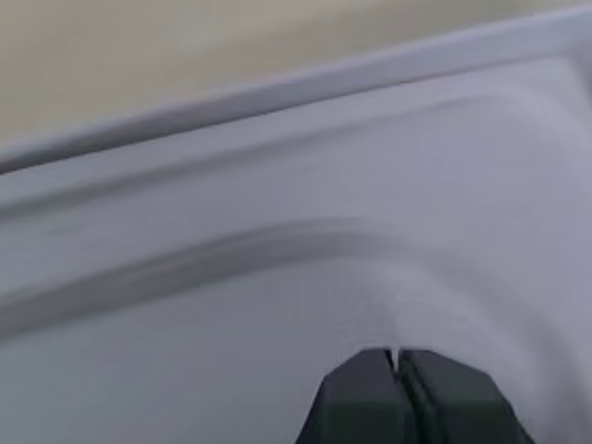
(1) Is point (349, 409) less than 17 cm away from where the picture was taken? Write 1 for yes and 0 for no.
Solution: 1
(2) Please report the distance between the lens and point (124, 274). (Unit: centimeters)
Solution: 10.1 cm
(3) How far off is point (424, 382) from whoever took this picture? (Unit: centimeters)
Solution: 8.1 cm
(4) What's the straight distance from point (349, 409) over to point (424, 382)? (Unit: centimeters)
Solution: 1.1 cm
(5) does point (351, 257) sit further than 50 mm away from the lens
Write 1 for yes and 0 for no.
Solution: 1
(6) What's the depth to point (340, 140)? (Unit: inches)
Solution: 4.5 in
